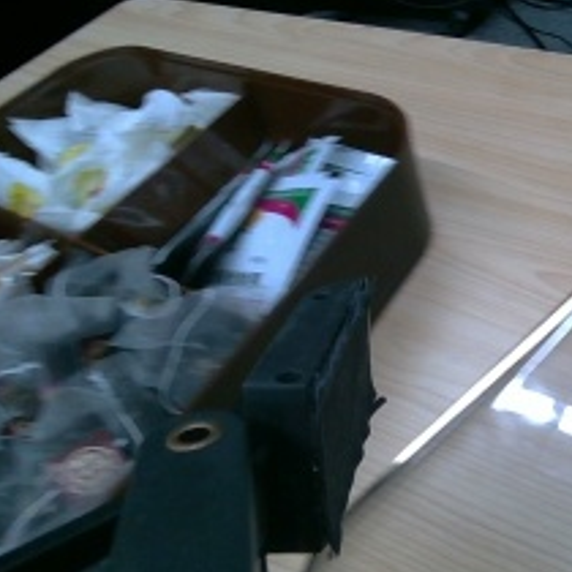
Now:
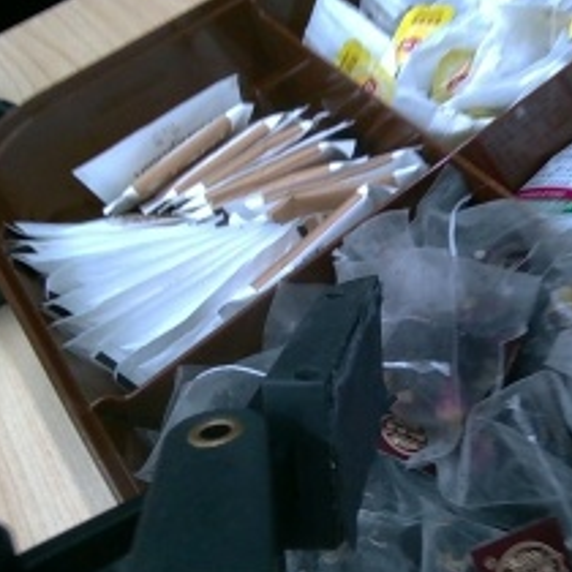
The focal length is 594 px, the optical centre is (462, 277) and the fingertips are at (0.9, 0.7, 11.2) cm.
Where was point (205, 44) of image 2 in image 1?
out of view
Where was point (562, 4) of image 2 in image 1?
[176, 123]
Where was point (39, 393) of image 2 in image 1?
out of view
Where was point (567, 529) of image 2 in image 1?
[118, 435]
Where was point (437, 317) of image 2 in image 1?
[46, 340]
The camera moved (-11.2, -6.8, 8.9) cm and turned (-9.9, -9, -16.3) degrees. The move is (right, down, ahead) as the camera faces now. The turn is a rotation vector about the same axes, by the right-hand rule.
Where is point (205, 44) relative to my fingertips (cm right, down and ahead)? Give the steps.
Same point in image 1: out of view, so can't triangulate
Depth ≈ 23.7 cm
Right of the camera = (x − centre x) × depth ÷ focal length = (205 − 462) × 23.7 ÷ 594 = -10.3 cm
Down from the camera = (y − centre y) × depth ÷ focal length = (44 − 277) × 23.7 ÷ 594 = -9.3 cm
Offset = (right, down, depth) − fingertips = (-10.3, -9.3, 23.7) − (0.9, 0.7, 11.2) = (-11.2, -10.0, 12.5) cm
Would the fingertips close on that exact spot? no
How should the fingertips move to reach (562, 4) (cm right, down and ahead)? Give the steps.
Same point in image 1: (176, 123)
Lens distortion: small
Corrected for the turn = (176, 123) rotated by (9.9, 9, 16.3) degrees = (336, -44)
Shift in x = 336 − 562 = -226 px
Pixels from centre = 336 − 462 = -126 px
Depth = (focal length × move right − pixels from centre × move ahead) ÷ shift = (594 × (-11.2) − (-126) × 8.9) ÷ (-226) = (-6652.8 − (-1121.4)) ÷ (-226) = -5531.4 ÷ (-226) = 24.5 cm
Right of the camera = (x − centre x) × depth ÷ focal length = (562 − 462) × 24.5 ÷ 594 = 4.1 cm
Down from the camera = (y − centre y) × depth ÷ focal length = (4 − 277) × 24.5 ÷ 594 = -11.3 cm
Offset = (right, down, depth) − fingertips = (4.1, -11.3, 24.5) − (0.9, 0.7, 11.2) = (3.2, -12.0, 13.3) cm
Would the fingertips close on that exact spot? no
